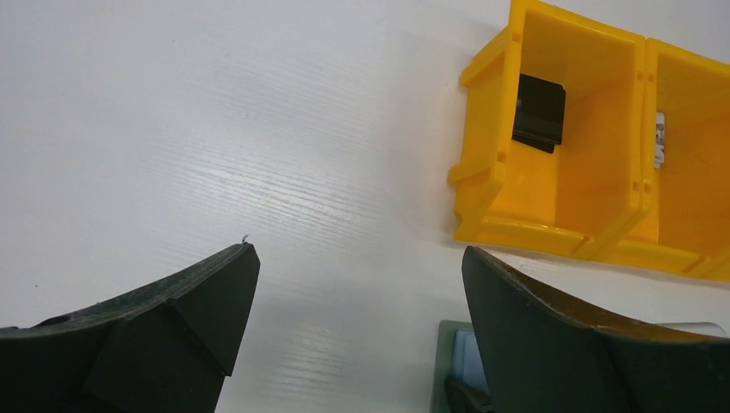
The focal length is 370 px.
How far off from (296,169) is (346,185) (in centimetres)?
4.1

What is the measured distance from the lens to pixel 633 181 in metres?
0.27

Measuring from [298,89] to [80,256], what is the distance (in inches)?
7.70

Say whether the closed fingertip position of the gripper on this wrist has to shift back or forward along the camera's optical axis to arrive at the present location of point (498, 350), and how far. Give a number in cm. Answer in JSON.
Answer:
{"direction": "back", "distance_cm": 4.4}

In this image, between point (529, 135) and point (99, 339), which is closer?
point (99, 339)

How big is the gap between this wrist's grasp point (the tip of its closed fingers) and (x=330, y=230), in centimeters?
14.5

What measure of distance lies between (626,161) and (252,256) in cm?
27.1

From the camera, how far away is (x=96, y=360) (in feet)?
0.21

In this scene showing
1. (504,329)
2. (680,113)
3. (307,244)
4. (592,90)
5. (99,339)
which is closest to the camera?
(99,339)

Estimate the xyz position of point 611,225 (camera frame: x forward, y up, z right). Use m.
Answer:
(0.274, -0.011, 0.178)

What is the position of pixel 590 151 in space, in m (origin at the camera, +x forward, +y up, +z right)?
(0.308, 0.049, 0.183)

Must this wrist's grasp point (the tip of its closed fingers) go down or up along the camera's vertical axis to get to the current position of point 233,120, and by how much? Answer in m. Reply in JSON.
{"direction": "up", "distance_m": 0.085}

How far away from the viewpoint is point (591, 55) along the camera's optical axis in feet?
0.98

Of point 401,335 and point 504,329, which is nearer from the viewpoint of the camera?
point 504,329

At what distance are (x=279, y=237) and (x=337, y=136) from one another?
3.64 inches

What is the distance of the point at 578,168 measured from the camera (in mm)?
317

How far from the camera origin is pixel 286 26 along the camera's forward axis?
0.30 meters

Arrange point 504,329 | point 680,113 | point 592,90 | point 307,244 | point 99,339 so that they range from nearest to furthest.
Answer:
point 99,339
point 504,329
point 307,244
point 592,90
point 680,113

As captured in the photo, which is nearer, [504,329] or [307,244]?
[504,329]

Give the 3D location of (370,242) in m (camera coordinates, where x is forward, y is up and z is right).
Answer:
(0.299, -0.025, 0.000)

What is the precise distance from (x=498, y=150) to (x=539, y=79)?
0.477ft

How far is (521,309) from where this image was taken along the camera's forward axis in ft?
0.29

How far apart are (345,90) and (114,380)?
0.27 meters

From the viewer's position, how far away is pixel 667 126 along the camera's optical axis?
0.38m

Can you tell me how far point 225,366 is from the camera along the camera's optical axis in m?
0.12

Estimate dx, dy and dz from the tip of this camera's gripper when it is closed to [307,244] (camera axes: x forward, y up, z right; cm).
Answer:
(13.8, -0.9, -4.3)

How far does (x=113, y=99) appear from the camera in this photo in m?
0.27
